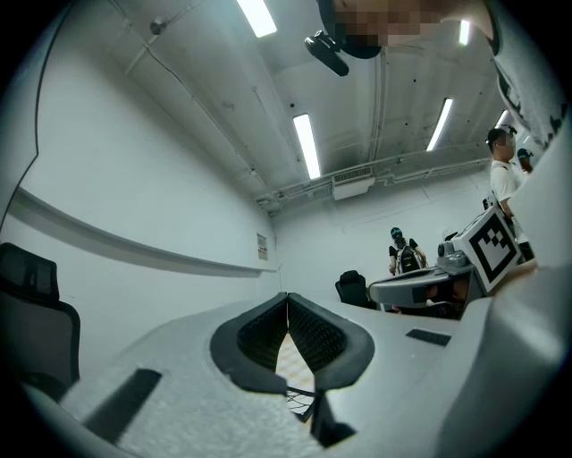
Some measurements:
[request] which one is more distant the spot at pixel (x=324, y=169) or the spot at pixel (x=269, y=209)
A. the spot at pixel (x=269, y=209)
B. the spot at pixel (x=324, y=169)
[reply] A
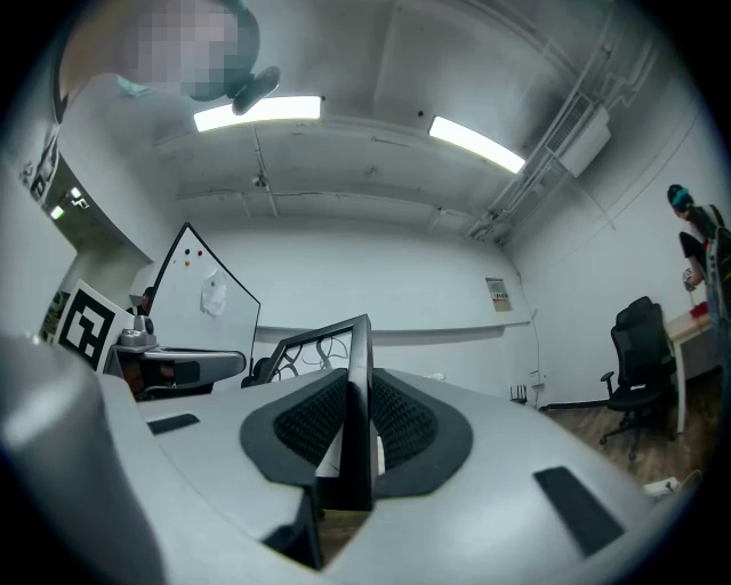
[request] which one is more distant the spot at pixel (x=470, y=248) or the spot at pixel (x=407, y=333)
A. the spot at pixel (x=407, y=333)
B. the spot at pixel (x=470, y=248)
[reply] B
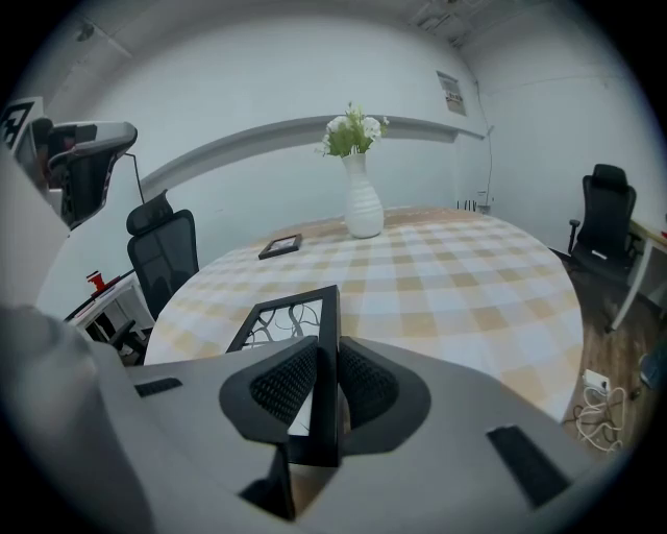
[request] which one is more distant the spot at pixel (x=272, y=277) or the spot at pixel (x=434, y=180)
A. the spot at pixel (x=272, y=277)
B. the spot at pixel (x=434, y=180)
[reply] B
